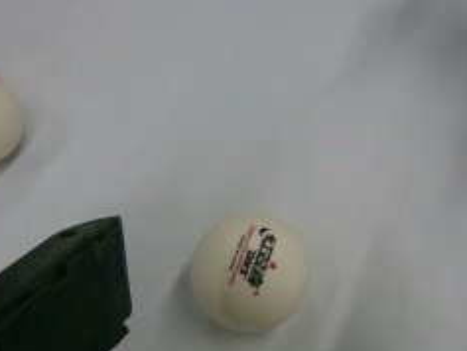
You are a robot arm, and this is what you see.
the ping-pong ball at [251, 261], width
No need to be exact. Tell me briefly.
Looks like 4cm.
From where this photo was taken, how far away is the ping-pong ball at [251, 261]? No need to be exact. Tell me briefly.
Somewhere near 13cm.
